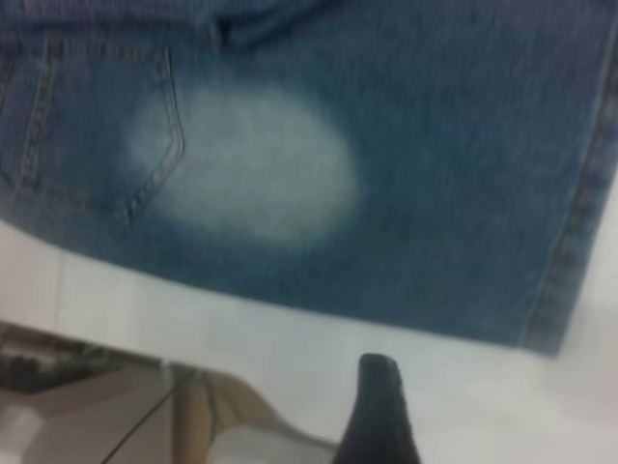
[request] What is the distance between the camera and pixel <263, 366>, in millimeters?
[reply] ~347 mm
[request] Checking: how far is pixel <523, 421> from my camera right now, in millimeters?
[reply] ~286 mm
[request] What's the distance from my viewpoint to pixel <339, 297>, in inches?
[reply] ~12.7 in
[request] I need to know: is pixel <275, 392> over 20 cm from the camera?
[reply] yes
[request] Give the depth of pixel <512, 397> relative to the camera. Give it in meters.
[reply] ~0.288 m
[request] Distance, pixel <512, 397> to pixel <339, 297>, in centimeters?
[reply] ~10.0 cm
